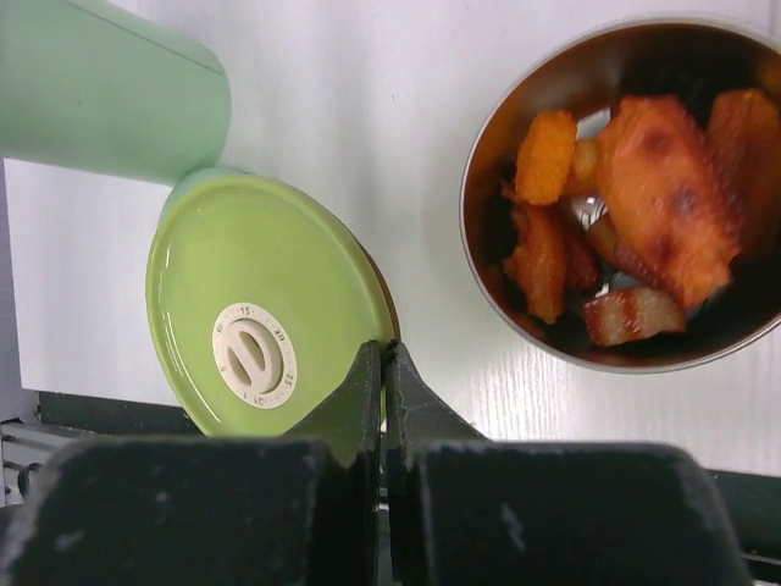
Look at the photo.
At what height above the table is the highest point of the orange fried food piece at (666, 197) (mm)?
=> It reaches 55 mm.
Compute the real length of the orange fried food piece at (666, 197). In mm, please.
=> It's about 73 mm long.
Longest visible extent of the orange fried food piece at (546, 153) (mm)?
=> I'd say 36 mm.
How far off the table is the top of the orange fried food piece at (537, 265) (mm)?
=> Its top is 45 mm up.
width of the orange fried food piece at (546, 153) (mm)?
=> 20 mm
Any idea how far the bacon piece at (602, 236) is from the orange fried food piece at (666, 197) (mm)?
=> Straight line: 37 mm.
